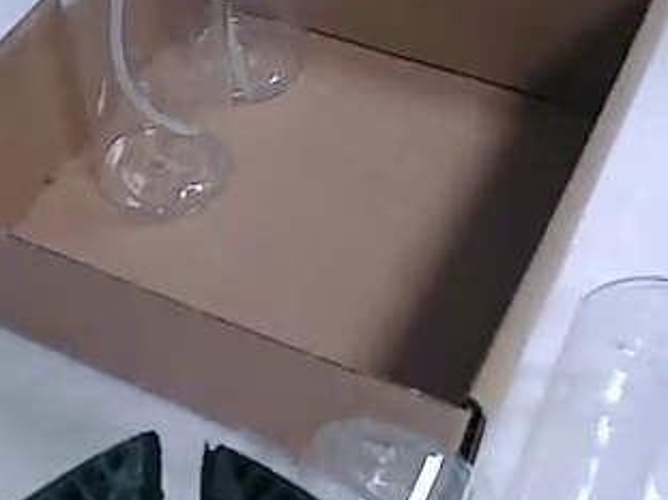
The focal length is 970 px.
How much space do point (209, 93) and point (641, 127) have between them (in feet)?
0.448

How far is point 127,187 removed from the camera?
0.288 m

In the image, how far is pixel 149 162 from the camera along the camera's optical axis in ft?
0.965

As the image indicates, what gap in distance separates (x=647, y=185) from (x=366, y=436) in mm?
143

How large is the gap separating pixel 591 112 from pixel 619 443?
0.113 metres

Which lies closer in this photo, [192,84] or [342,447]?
[342,447]

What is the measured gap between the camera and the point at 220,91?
0.311m

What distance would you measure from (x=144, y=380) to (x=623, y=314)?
13.1 centimetres

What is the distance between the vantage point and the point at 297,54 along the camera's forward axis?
0.324 m

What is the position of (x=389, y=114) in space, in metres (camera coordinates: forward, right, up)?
(0.315, 0.017, 0.043)

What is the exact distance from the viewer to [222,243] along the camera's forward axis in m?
0.277

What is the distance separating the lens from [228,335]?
20.2 centimetres

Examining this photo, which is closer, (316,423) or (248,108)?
(316,423)

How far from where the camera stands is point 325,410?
0.689 ft

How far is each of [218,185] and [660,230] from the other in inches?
5.11

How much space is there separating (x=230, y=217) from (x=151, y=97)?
0.052 meters

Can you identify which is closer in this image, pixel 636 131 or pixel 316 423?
pixel 316 423

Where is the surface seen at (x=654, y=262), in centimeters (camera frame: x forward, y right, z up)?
(28.8, 9.0, -0.4)

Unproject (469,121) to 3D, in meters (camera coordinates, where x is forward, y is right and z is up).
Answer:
(0.316, 0.042, 0.040)

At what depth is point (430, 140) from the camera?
31.1 centimetres

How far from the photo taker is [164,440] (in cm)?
24.0
